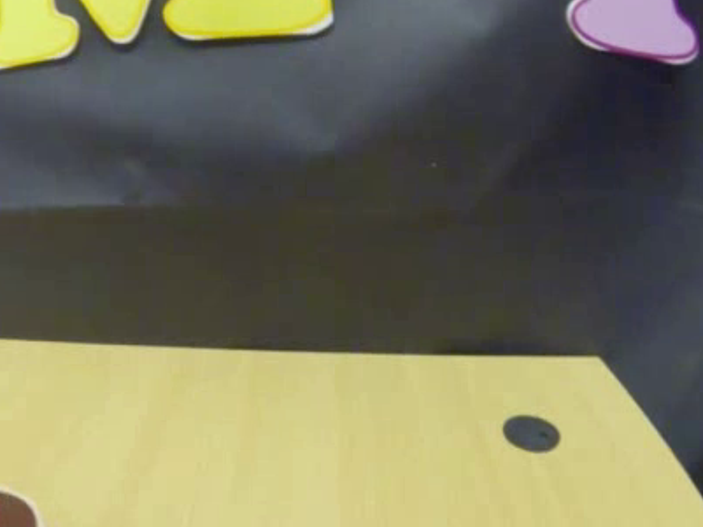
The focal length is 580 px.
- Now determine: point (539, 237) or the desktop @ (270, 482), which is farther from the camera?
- Point (539, 237).
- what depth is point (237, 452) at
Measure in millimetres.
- Approximately 418 mm.
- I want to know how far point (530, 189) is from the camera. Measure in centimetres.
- That's 51 cm.
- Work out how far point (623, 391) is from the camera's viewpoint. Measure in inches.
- Maybe 21 in.
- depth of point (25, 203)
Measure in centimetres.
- Roughly 50 cm.
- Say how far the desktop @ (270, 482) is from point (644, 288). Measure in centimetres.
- Close to 44 cm.
